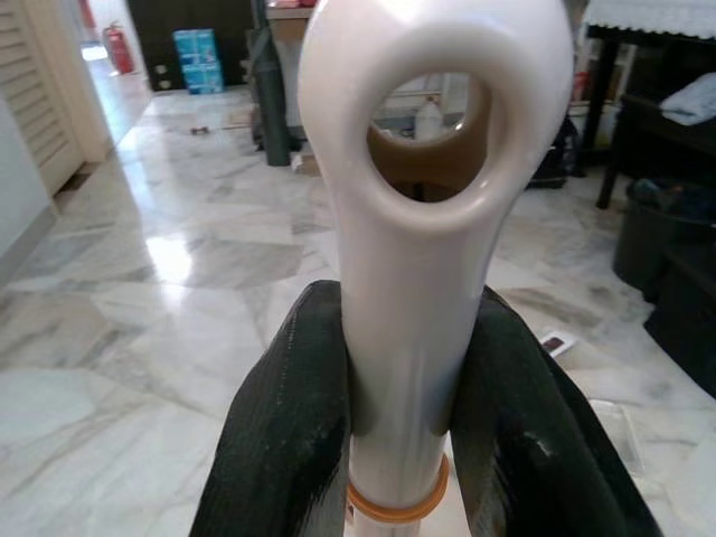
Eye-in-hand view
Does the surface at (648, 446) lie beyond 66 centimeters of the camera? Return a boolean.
true
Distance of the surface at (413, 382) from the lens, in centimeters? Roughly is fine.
7 centimeters
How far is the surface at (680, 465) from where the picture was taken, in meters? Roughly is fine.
0.90 meters
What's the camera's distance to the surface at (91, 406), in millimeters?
1046 millimeters
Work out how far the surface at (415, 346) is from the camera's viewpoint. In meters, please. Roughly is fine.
0.07 meters
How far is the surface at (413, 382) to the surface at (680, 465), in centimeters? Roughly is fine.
110 centimeters
